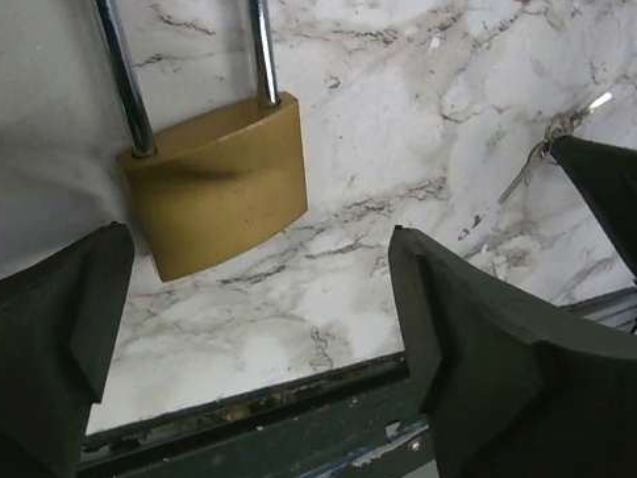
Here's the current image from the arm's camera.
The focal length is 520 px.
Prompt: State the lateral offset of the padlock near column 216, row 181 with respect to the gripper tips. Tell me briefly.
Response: Roughly 1.3 cm left for the padlock near column 216, row 181.

